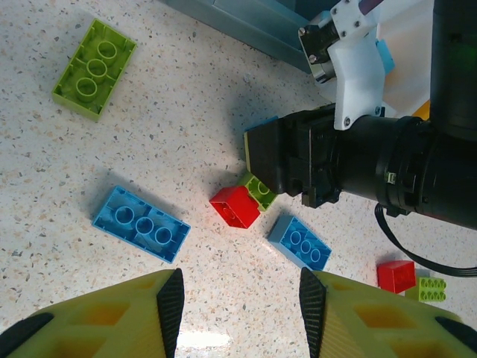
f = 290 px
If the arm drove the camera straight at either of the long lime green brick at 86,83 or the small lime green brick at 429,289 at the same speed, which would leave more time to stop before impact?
the small lime green brick
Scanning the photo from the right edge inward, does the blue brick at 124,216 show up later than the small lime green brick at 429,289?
yes
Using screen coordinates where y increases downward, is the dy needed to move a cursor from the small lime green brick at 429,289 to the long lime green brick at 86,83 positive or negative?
negative
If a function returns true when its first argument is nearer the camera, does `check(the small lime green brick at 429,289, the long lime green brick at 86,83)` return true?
no
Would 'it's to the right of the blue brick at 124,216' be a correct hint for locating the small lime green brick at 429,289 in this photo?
yes
